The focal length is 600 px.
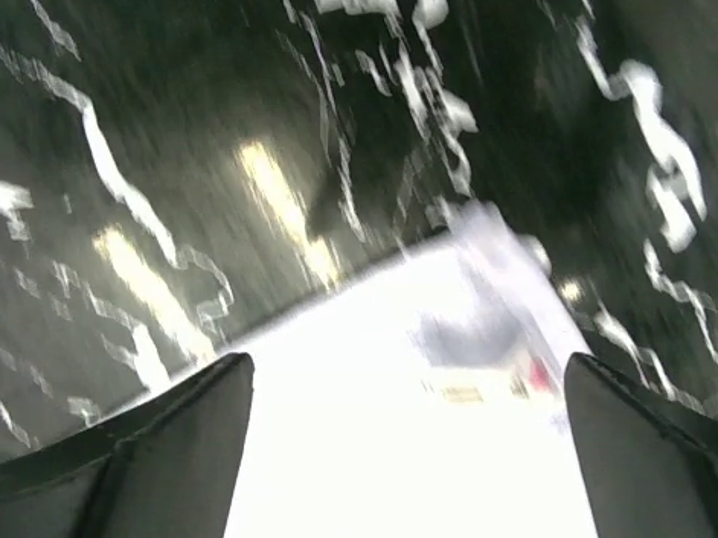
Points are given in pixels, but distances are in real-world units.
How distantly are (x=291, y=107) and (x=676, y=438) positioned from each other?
0.122 metres

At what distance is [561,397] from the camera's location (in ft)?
0.650

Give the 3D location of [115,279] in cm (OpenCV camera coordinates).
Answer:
(-7.8, 0.4, 19.8)

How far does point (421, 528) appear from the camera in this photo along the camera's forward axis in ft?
0.786

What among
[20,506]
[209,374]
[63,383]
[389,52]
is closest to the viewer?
[20,506]

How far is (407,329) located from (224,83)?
0.091 m

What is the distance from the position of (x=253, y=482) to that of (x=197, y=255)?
10.2cm

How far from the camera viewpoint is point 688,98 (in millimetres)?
146

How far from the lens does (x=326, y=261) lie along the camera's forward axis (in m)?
0.184

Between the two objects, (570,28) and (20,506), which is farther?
(570,28)

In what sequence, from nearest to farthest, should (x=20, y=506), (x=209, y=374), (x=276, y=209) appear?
1. (x=20, y=506)
2. (x=209, y=374)
3. (x=276, y=209)

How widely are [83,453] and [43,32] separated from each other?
12.1 centimetres

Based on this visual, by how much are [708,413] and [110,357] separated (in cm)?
20.9

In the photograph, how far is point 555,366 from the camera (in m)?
0.192

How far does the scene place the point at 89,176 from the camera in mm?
181

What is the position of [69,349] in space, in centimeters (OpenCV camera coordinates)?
(-10.0, 2.8, 21.5)

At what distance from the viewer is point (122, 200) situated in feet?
0.602

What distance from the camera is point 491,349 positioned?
19.2 centimetres

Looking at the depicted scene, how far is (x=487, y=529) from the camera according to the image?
236mm

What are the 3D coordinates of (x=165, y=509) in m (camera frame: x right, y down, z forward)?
(-0.032, 0.040, 0.100)

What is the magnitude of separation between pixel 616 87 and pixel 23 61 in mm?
155

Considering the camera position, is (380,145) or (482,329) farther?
(482,329)

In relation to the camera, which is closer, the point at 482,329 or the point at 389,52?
the point at 389,52
